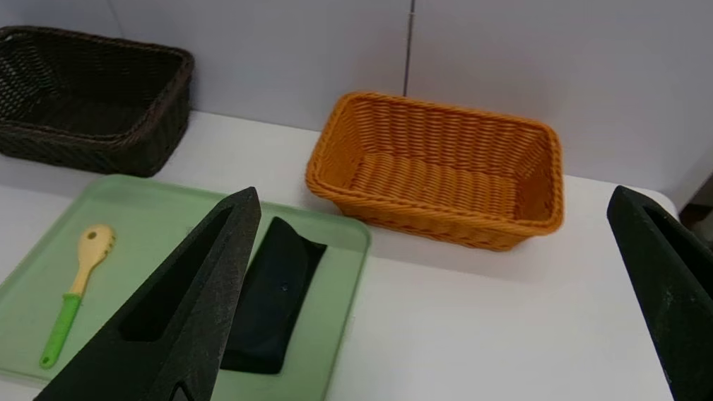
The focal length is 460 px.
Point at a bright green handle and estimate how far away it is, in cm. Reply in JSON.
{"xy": [70, 298], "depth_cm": 48.1}
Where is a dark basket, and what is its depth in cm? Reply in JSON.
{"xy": [70, 99], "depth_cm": 69.0}
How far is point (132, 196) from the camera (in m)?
0.583
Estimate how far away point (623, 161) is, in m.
0.624
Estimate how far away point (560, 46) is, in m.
0.520
